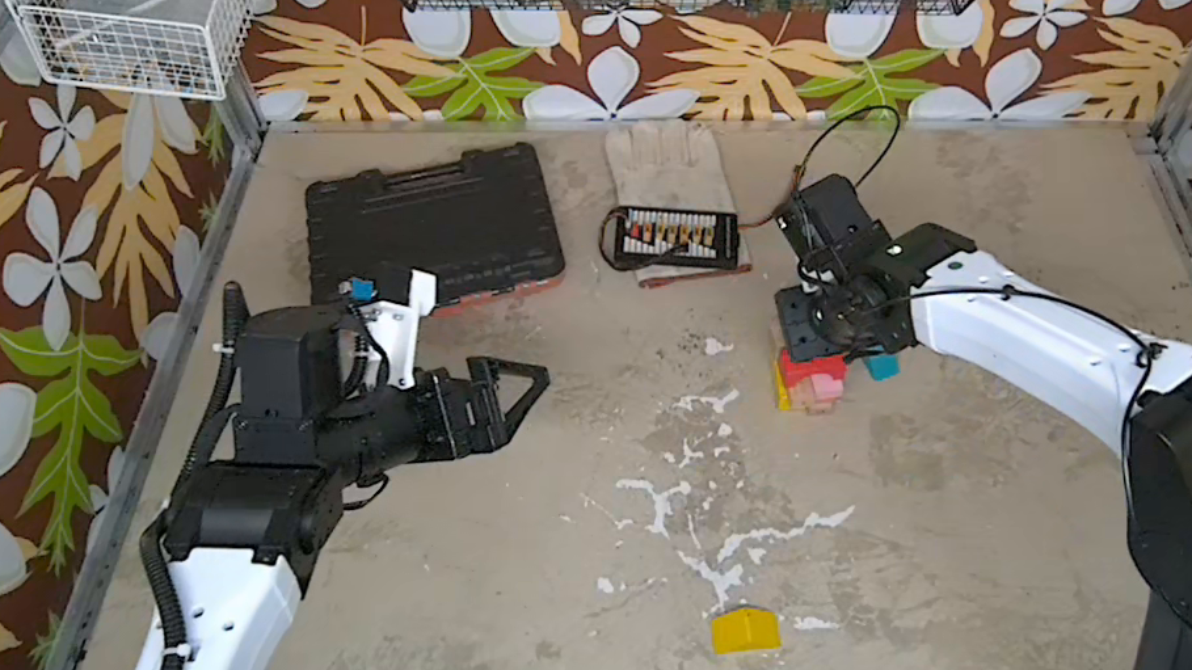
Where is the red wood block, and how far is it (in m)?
(796, 375), 0.948 m
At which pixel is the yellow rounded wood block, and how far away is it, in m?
(740, 630), 0.824 m
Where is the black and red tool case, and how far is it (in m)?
(481, 223), 1.083 m
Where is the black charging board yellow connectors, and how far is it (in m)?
(634, 235), 1.082 m
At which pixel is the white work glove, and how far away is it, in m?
(657, 163), 1.171 m
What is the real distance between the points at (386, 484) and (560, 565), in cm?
26.4
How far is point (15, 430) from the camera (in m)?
0.82
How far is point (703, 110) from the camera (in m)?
1.26
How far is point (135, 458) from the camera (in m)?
0.99
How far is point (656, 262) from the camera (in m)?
1.07
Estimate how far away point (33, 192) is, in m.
0.83
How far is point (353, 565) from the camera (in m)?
0.88
